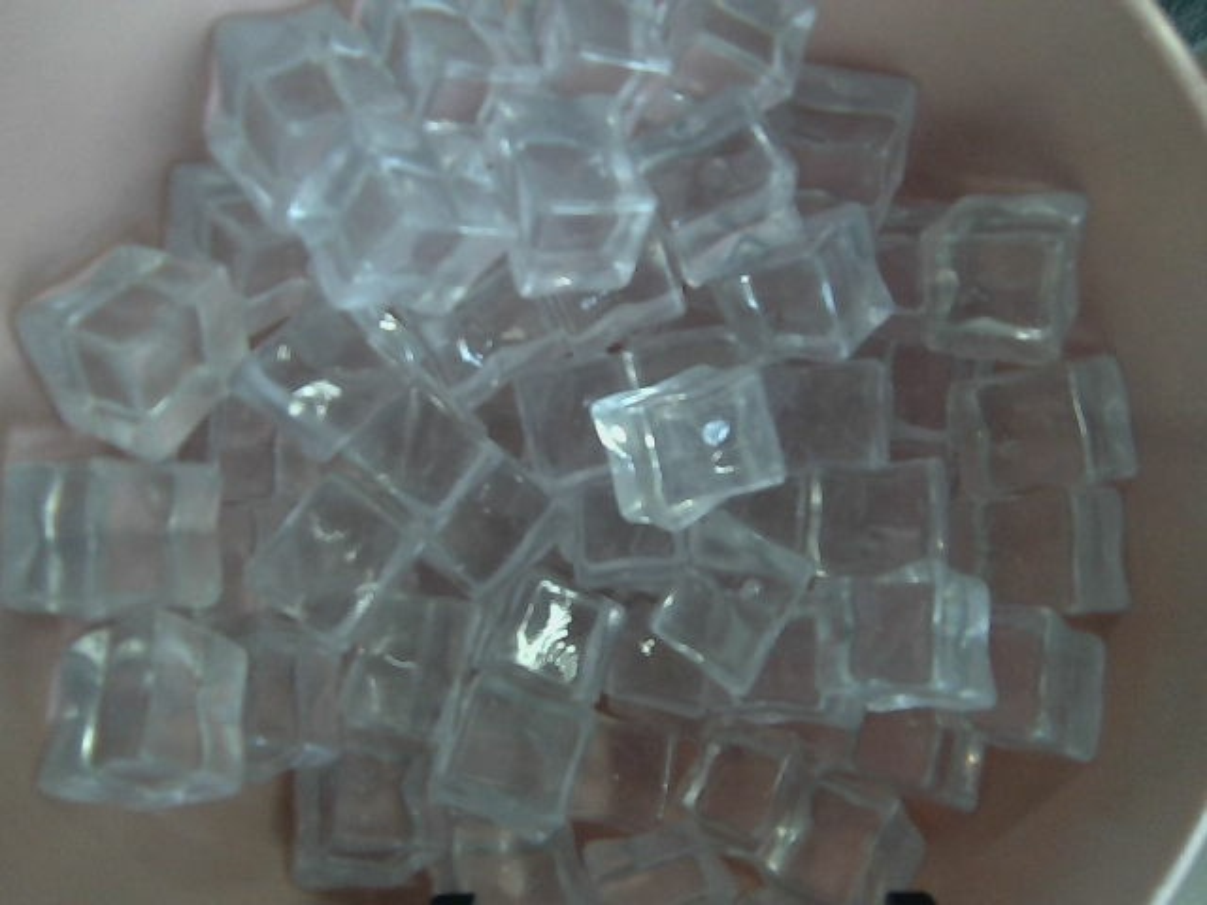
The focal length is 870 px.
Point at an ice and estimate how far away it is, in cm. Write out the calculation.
Pixel: (136, 344)
Opposite edges: (54, 406), (236, 294)
Apparent size = sqrt((236 - 54)**2 + (406 - 294)**2) = 214 px
Actual size ~ 3.1 cm
Distance from the camera = focal length * actual size / apparent size = 870 * 3.1 / 214 = 12.6 cm
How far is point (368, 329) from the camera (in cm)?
14.5
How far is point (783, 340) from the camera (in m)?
0.154
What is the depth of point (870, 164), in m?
0.154
